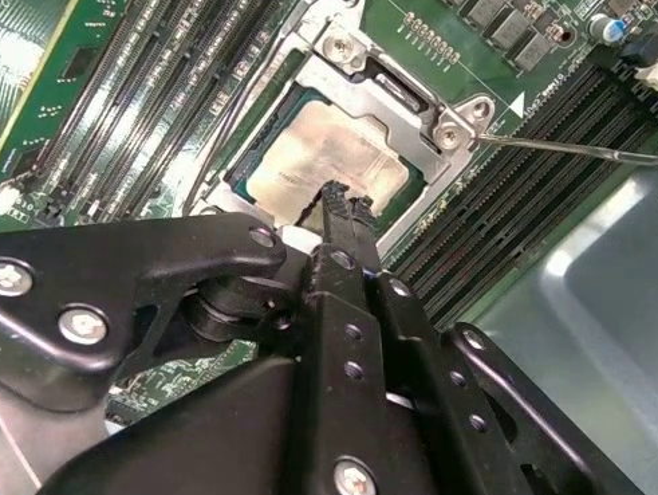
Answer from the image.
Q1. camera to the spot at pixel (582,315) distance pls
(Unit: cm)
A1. 18.6 cm.

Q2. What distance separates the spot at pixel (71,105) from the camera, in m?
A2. 0.154 m.

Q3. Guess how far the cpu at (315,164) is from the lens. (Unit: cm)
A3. 17.1 cm.

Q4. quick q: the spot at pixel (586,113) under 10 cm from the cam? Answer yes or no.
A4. No.

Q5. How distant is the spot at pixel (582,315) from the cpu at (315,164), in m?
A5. 0.105 m.

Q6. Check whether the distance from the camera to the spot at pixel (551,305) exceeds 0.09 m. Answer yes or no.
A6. Yes.

